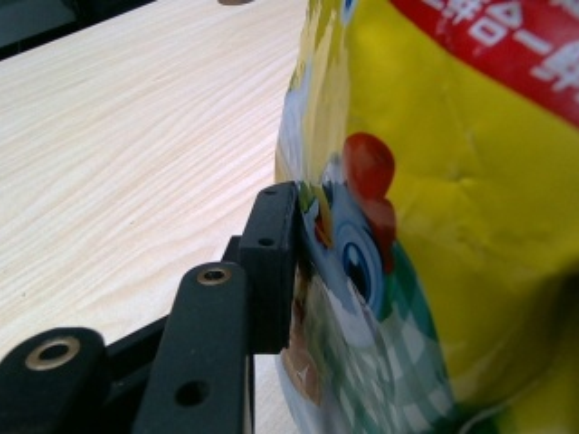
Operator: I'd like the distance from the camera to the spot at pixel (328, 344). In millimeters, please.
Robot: around 88 millimeters
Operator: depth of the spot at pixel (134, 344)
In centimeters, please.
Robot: around 7.3 centimeters
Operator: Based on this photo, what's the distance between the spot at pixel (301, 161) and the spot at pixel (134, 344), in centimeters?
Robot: around 5.3 centimeters
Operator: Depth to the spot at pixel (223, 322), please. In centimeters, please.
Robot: around 6.4 centimeters
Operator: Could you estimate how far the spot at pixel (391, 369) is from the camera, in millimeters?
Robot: around 64 millimeters
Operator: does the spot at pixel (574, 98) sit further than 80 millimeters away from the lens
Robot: no
